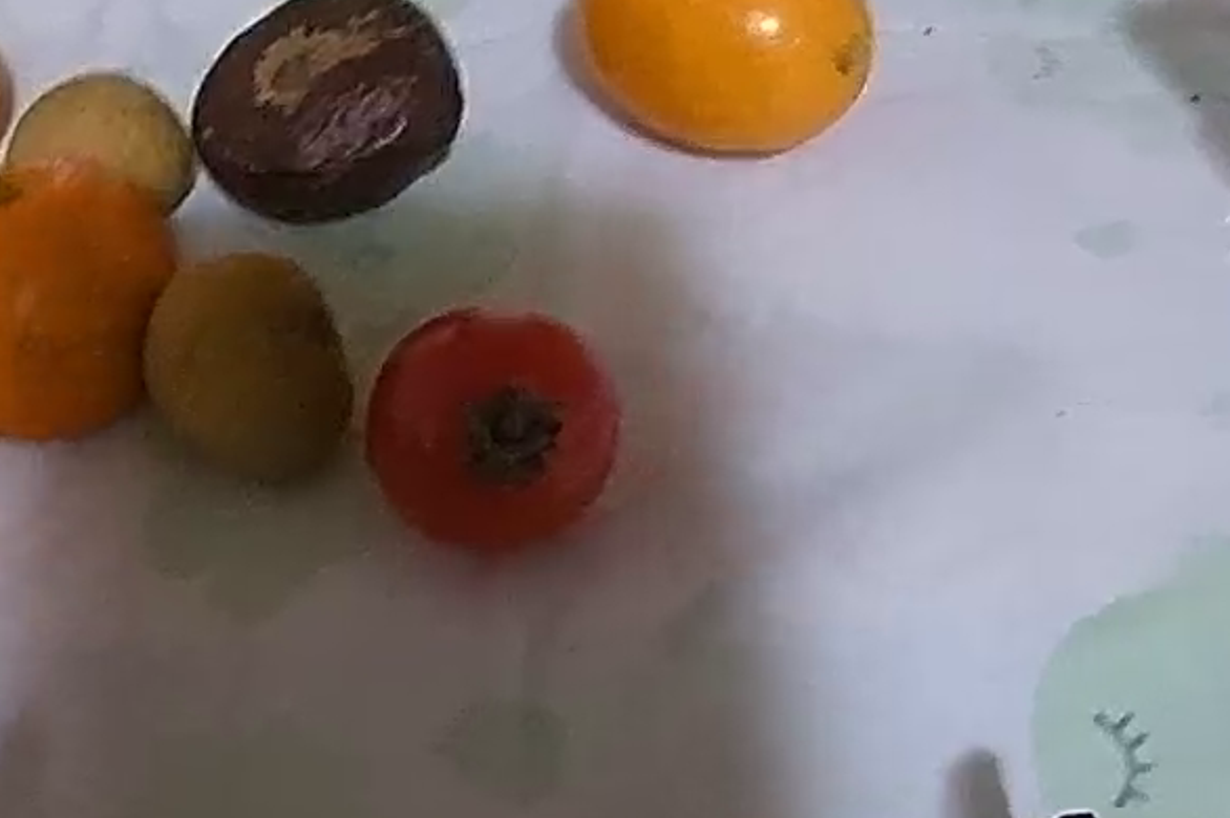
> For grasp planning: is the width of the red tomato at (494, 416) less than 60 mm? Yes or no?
yes
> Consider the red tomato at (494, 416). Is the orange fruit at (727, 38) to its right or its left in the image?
right
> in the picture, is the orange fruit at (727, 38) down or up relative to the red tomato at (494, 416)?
up
